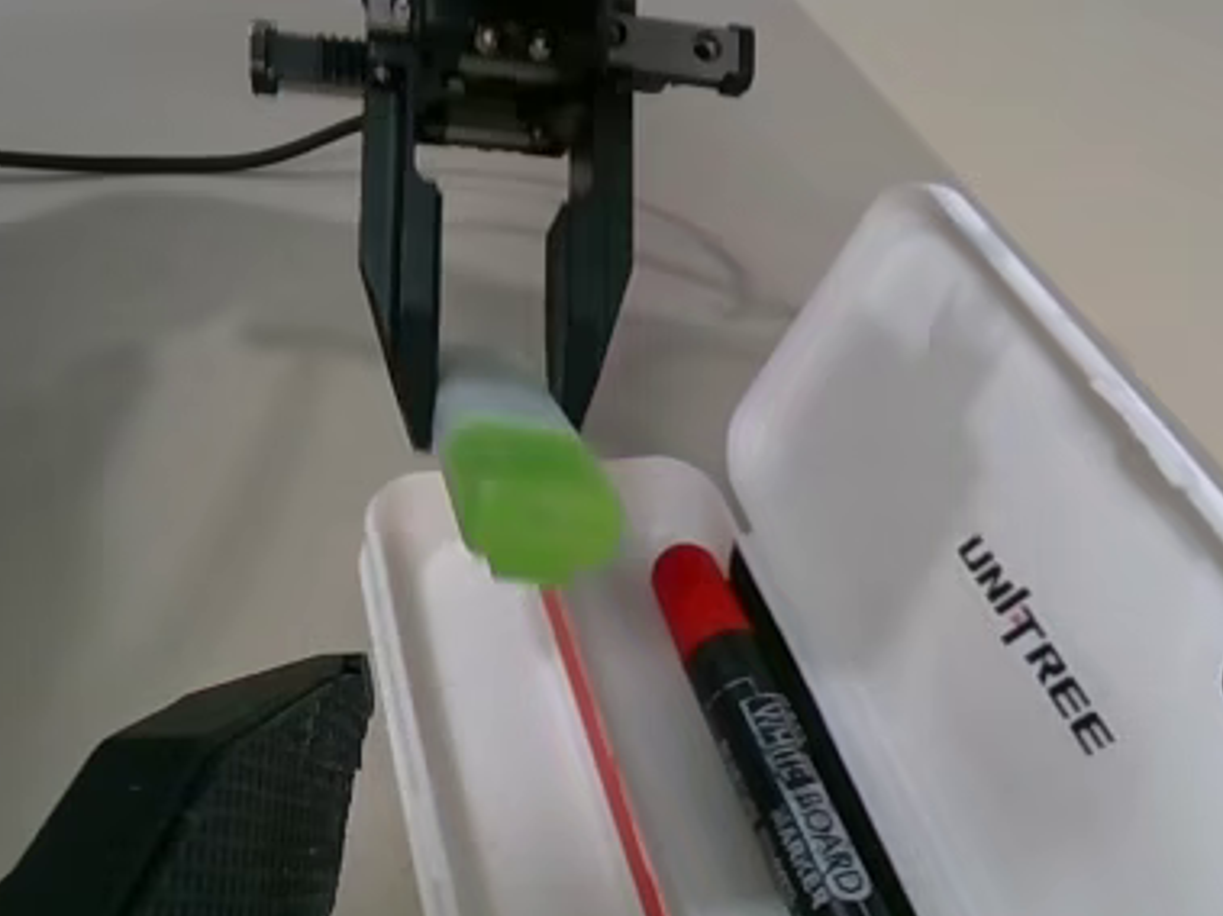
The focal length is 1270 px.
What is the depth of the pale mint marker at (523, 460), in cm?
24.3
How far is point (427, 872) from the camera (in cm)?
24.2
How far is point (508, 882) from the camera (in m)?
0.251
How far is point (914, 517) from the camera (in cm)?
27.0
